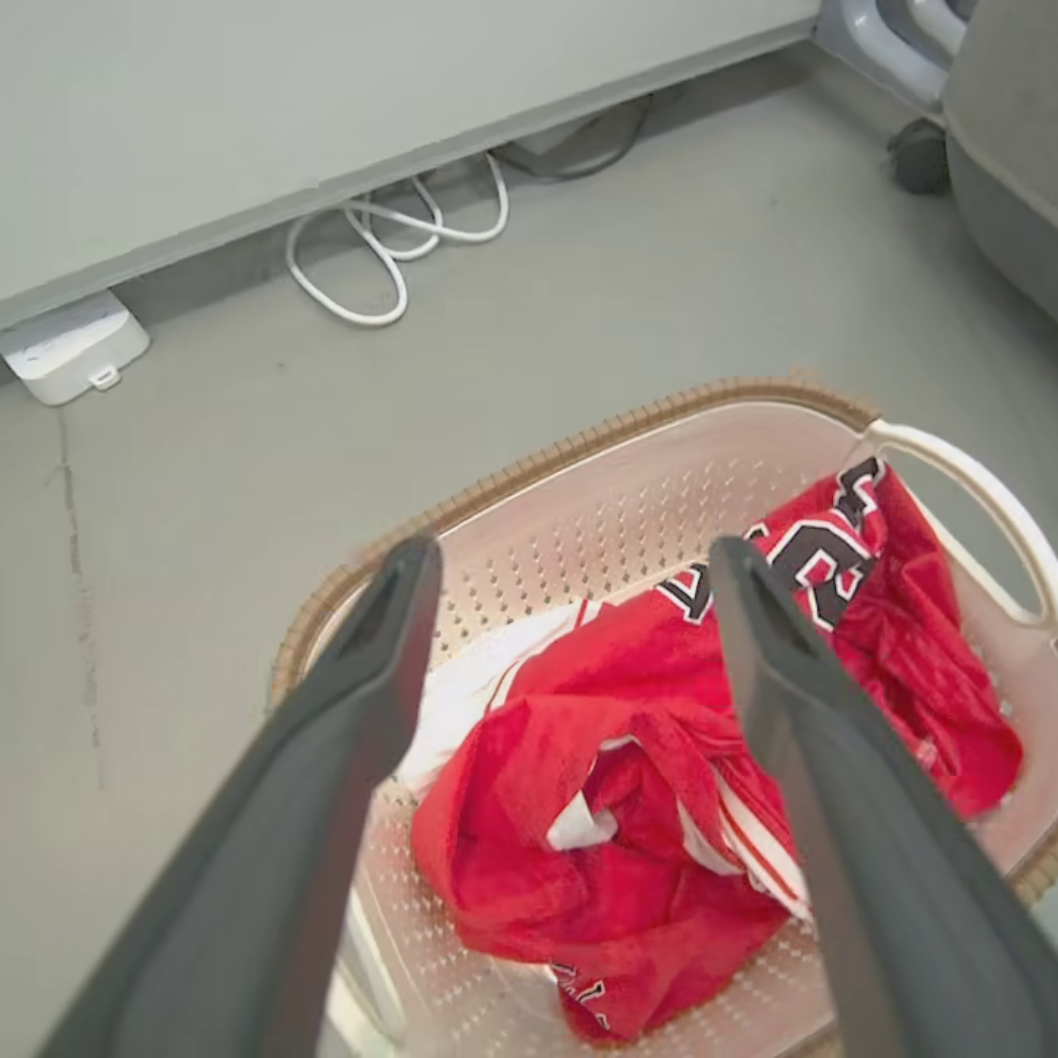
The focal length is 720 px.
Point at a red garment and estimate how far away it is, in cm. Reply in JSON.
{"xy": [604, 751], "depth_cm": 29.6}
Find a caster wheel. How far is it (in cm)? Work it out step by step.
Pixel: (917, 149)
Endpoints: (915, 123), (921, 194)
Apparent size = sqrt((921 - 915)^2 + (194 - 123)^2) = 71 px
Physical size ≈ 6.0 cm
Depth = focal length * physical size / apparent size = 720 * 6.0 / 71 = 60.8 cm
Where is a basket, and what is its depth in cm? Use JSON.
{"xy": [604, 512], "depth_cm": 35.7}
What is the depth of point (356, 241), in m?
0.619
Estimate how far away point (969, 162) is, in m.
0.487
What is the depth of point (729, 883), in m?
0.317
